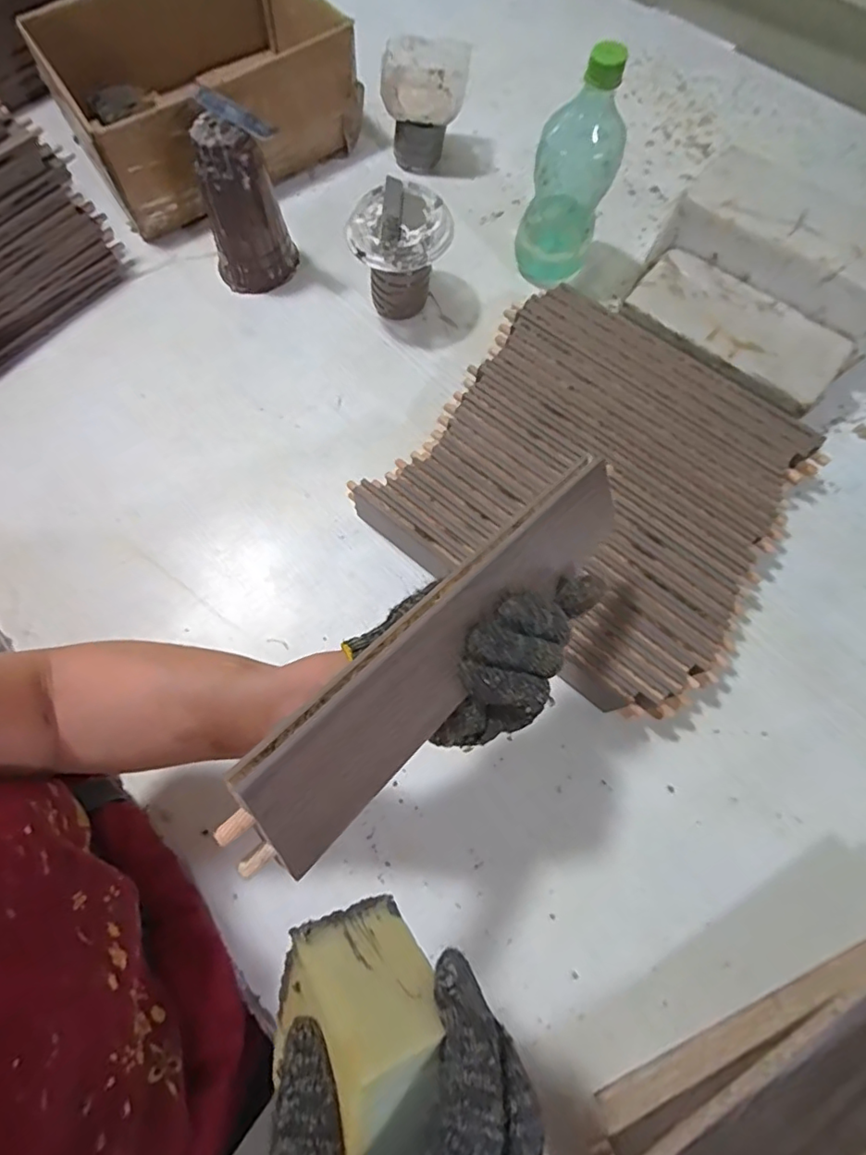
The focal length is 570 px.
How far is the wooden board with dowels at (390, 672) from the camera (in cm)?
28.9
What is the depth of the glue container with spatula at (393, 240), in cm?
60.2
